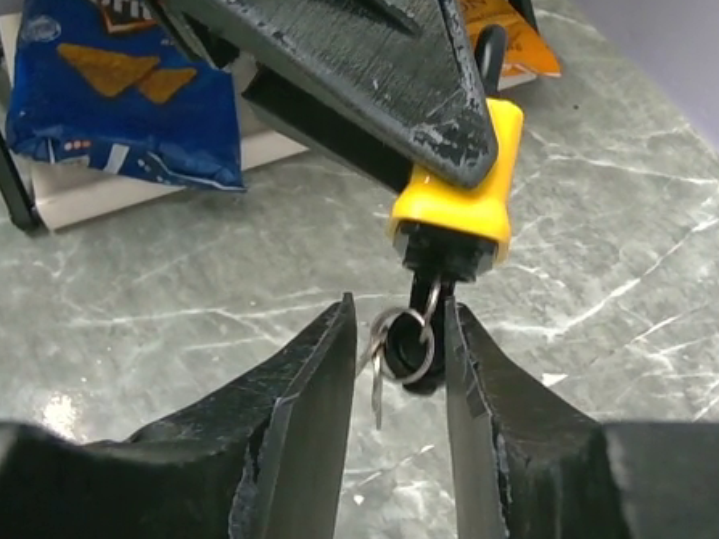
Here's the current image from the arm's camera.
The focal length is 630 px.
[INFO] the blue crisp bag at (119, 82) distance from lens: 20.1 inches.
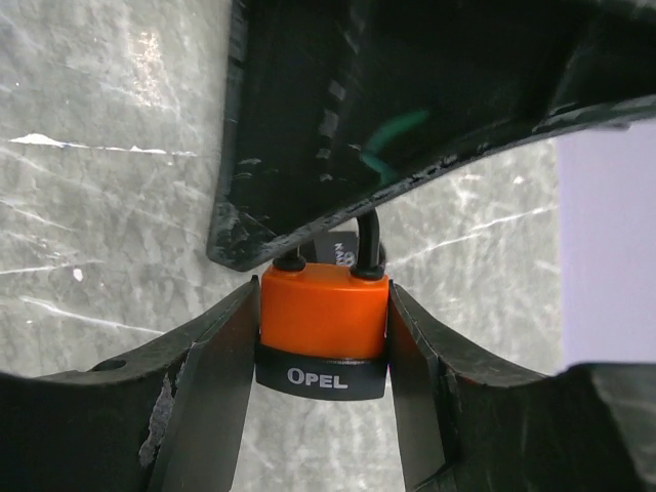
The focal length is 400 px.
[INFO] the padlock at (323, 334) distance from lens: 5.1 inches.
